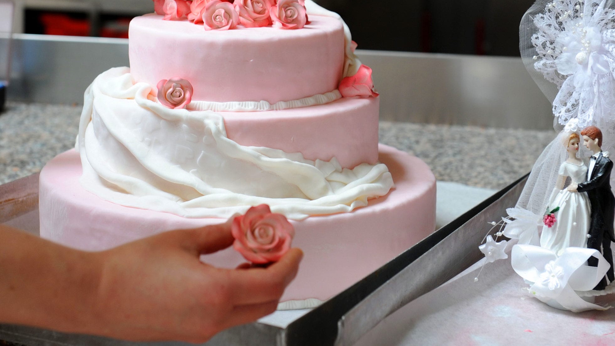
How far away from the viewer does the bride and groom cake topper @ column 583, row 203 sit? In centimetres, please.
Close to 83.5cm.
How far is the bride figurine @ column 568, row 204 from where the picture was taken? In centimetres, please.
It's about 83.7cm away.
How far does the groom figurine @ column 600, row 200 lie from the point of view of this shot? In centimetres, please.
About 83.5cm from the camera.
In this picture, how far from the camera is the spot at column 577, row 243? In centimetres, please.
Around 83.2cm.
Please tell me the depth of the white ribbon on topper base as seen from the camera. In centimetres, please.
Somewhere near 82.8cm.
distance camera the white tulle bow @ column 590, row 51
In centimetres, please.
The depth is 84.2cm.
